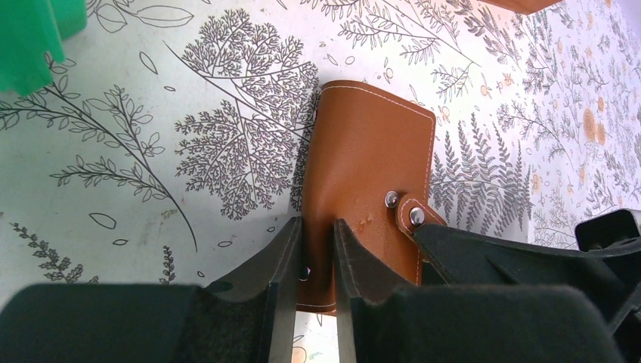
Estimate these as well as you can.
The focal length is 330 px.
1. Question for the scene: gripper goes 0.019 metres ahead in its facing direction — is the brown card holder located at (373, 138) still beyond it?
yes
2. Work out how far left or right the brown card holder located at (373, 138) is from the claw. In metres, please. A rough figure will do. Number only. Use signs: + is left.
-0.03
